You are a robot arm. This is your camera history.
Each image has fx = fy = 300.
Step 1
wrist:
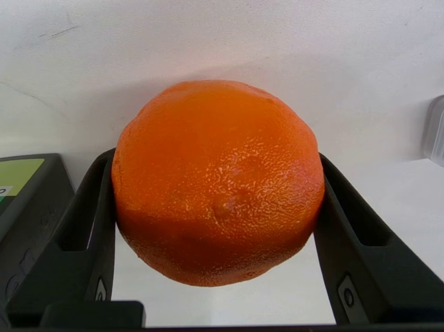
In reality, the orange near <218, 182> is 2.5 inches wide.
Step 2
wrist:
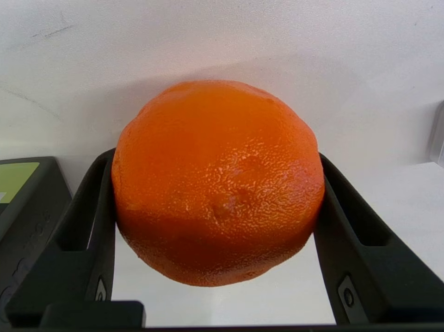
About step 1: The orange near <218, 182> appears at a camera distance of 3.1 inches.
